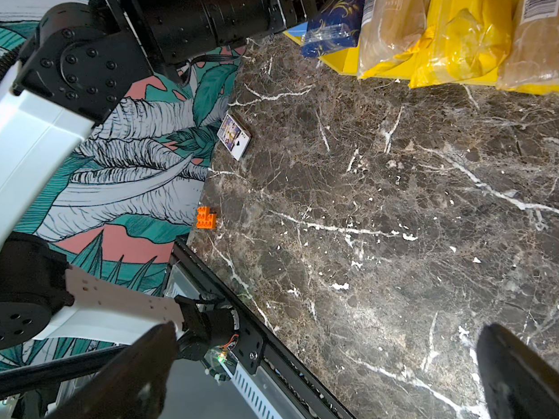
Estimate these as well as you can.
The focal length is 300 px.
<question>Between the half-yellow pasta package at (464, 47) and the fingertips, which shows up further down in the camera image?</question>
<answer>the fingertips</answer>
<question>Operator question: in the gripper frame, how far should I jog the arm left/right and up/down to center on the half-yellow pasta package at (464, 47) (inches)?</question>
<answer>4.1 inches to the right / 2.4 inches up</answer>
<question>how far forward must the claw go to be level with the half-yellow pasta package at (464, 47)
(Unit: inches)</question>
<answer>7.2 inches</answer>
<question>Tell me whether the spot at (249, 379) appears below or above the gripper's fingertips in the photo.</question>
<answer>below</answer>
